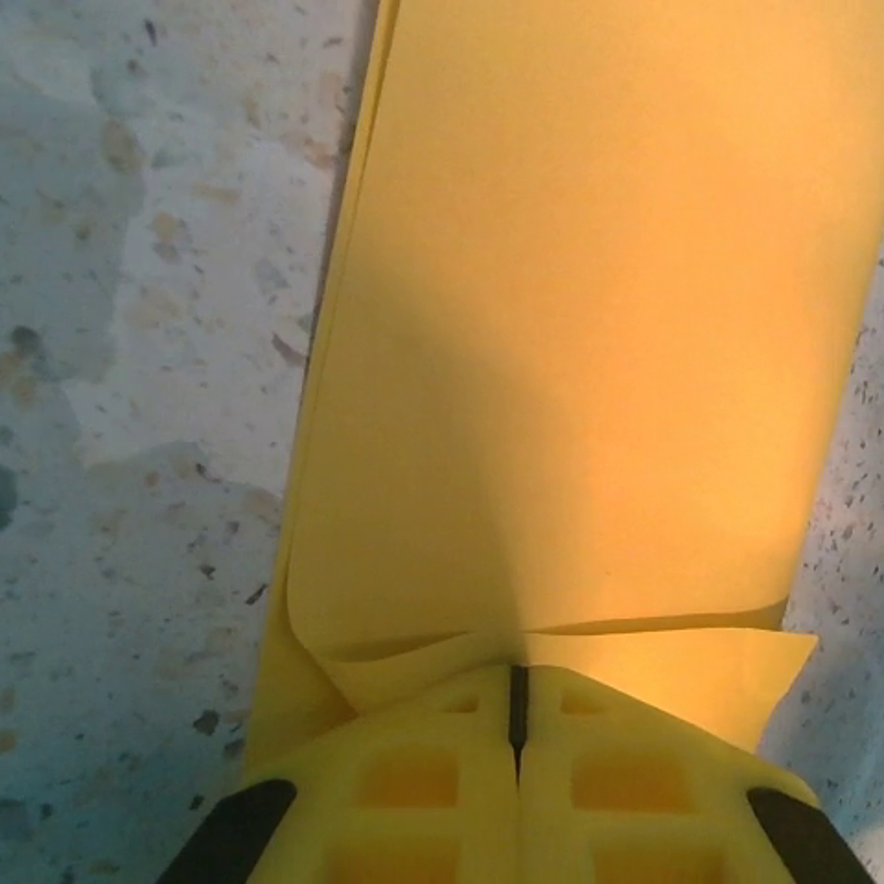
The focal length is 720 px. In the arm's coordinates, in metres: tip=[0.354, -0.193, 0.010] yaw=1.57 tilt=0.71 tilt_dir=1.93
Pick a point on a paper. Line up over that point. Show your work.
Paper: at (614, 207)
Going straight down, the gripper lands at: (507, 695)
Error right in the image ≈ 0.016 m
Error up in the image ≈ 0.062 m
Image right, in the arm's axes = (cos(yaw), sin(yaw)) = (cos(1.57), sin(1.57)) = (0.001, 1.000)
Image up, in the arm's axes = (-sin(yaw), cos(yaw)) = (-1.000, 0.001)
Move = error right · image right + error up · image up = 0.016 · (0.001, 1.000) + 0.062 · (-1.000, 0.001) = (-0.062, 0.016) m
New position = tip + move = (0.354, -0.193) + (-0.062, 0.016) = (0.292, -0.177) m
Length of the move = √((-0.062)² + 0.016²) = 0.064 m
Lined up before the move (within 0.02 m)? 0.064 ≥ 0.02, so no
